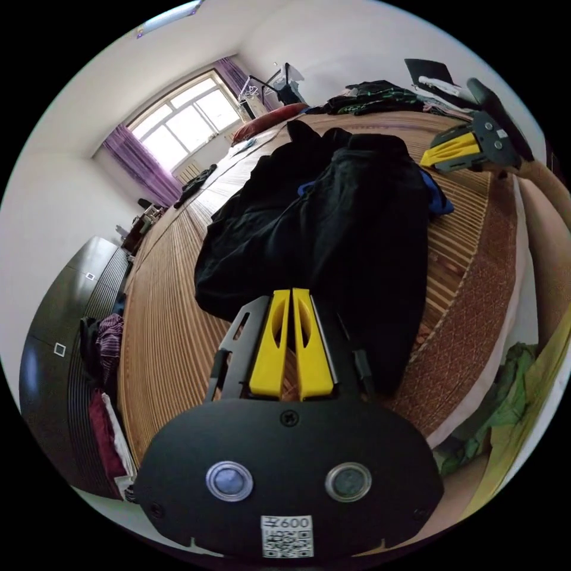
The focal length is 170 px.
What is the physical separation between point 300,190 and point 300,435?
1.368ft

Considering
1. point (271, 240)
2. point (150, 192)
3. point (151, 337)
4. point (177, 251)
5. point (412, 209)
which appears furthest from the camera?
point (150, 192)

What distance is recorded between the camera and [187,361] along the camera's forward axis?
28.8 cm

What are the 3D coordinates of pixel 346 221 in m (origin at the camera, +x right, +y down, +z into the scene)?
(0.073, -0.085, 0.190)

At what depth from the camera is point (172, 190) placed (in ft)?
11.264

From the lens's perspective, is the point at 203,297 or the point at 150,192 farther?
the point at 150,192

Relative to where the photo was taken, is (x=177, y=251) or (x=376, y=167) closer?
(x=376, y=167)

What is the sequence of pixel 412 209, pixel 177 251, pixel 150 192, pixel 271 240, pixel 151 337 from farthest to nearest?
pixel 150 192 → pixel 177 251 → pixel 151 337 → pixel 271 240 → pixel 412 209

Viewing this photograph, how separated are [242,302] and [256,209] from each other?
25.2 cm

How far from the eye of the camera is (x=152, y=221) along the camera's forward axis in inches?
76.83

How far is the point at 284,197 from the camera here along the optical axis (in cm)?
36.4

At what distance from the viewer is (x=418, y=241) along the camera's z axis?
15.6 centimetres

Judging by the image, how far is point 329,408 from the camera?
0.160 ft

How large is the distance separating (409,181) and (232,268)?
0.320m

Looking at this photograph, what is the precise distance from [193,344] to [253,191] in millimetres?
407

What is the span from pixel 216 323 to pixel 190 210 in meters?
0.871

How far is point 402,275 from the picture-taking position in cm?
16.3

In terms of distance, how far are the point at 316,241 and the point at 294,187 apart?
0.759 ft

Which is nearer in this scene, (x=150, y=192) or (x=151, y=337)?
(x=151, y=337)

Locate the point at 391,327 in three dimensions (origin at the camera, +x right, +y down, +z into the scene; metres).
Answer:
(0.112, 0.040, 0.158)

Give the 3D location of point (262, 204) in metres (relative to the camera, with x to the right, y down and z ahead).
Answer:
(-0.064, -0.214, 0.386)

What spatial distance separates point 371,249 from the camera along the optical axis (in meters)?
0.183

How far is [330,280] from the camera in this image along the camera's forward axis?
0.682 feet
